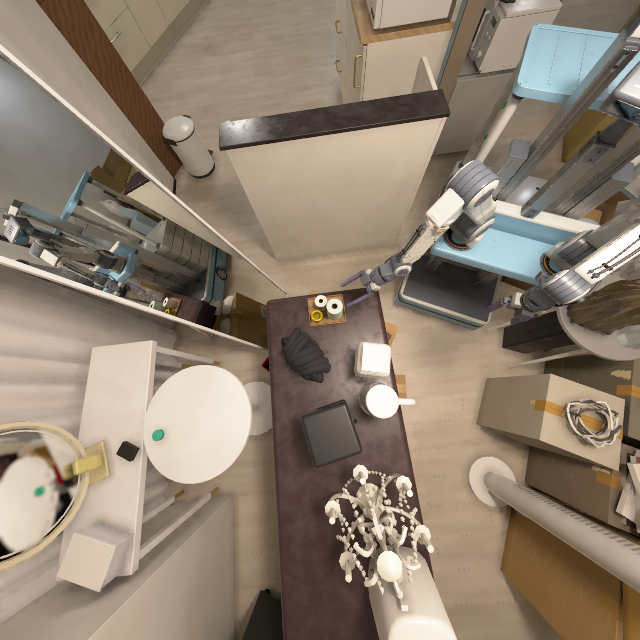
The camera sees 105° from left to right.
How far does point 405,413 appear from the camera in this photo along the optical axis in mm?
1560

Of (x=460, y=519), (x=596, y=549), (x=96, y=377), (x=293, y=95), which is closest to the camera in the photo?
(x=596, y=549)

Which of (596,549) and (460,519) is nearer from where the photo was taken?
(596,549)

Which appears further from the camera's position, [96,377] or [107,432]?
[96,377]

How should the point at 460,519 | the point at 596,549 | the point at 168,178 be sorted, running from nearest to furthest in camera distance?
the point at 596,549 → the point at 460,519 → the point at 168,178

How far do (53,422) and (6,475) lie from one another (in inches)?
10.60

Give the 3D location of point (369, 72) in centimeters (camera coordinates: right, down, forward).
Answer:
(29.4, -147.0, 144.6)

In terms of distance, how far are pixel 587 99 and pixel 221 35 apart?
388.3 centimetres

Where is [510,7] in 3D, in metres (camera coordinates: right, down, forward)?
(1.024, -1.679, 1.308)

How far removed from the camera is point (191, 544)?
1.069m

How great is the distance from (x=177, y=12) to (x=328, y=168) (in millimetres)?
3432

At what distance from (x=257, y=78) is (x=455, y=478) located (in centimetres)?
390.0

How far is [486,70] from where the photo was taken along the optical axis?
5.025 feet

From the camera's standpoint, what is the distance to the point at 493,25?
1370 mm

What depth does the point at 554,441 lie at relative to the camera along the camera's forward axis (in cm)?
103.1

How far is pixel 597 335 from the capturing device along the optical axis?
1040 millimetres

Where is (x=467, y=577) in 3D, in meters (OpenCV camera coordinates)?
(0.798, 1.392, 1.317)

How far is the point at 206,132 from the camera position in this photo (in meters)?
2.370

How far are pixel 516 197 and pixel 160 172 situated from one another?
2.518 meters

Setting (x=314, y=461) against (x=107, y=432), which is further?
(x=107, y=432)

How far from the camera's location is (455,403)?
1556 mm

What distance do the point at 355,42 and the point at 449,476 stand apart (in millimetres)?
2707

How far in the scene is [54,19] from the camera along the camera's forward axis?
4.240 ft
